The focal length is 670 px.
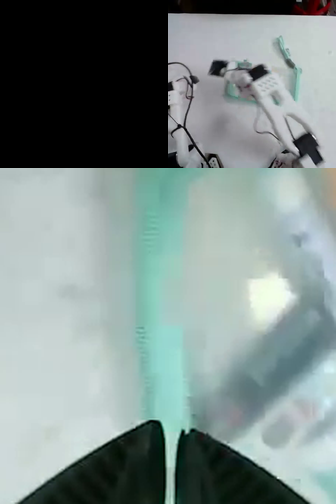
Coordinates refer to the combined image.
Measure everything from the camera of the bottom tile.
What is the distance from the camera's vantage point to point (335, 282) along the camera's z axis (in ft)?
0.702

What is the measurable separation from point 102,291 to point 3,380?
0.041 m

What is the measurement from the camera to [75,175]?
0.617ft

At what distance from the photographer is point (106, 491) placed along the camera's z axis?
0.114m

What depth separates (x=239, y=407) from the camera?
22.1 centimetres

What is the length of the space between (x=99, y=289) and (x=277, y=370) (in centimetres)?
6.5

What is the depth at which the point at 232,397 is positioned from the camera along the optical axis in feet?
0.719

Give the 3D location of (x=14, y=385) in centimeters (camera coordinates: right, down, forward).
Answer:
(-4.7, 1.5, 20.6)

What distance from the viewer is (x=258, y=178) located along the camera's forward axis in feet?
0.657

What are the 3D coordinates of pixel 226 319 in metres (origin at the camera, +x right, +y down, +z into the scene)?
(0.018, -0.005, 0.212)

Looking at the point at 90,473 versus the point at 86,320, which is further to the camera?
the point at 86,320

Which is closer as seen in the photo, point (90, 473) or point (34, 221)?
point (90, 473)

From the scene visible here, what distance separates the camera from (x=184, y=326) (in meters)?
0.210

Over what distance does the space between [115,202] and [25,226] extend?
2.6cm

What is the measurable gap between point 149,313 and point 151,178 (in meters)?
0.040

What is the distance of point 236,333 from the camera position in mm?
214
